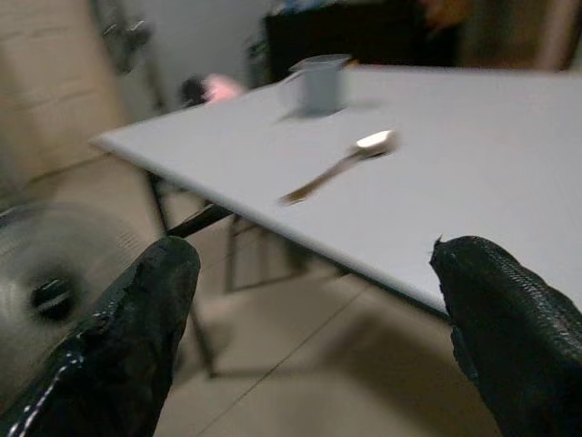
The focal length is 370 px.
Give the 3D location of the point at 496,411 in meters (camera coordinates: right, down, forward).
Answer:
(0.043, 0.040, 0.077)

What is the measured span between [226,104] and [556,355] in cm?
80.0

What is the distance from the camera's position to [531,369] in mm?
64

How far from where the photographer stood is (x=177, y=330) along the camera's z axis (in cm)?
8.2

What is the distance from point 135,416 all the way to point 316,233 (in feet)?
0.86

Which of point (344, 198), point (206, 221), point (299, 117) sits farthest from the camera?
point (206, 221)

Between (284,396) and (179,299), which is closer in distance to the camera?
(179,299)

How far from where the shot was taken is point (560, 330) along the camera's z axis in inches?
2.41

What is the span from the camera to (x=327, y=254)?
0.30m

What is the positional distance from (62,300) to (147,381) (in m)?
0.89

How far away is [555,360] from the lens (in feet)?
0.20

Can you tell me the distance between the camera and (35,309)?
2.607 feet

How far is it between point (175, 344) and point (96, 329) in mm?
24

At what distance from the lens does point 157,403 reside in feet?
0.24

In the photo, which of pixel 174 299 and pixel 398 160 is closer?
pixel 174 299

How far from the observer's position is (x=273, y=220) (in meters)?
0.35

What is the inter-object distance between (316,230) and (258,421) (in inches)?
28.66

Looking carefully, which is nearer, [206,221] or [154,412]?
[154,412]

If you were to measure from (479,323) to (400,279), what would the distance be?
0.18 metres

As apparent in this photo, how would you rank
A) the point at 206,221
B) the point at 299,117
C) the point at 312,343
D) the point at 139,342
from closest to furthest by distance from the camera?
1. the point at 139,342
2. the point at 299,117
3. the point at 206,221
4. the point at 312,343

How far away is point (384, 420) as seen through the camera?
83.3 centimetres

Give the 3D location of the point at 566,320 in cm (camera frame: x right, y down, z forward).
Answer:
(4.7, 1.7, 6.2)

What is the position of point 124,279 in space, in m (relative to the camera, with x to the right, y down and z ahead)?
(-0.033, 0.012, 0.073)
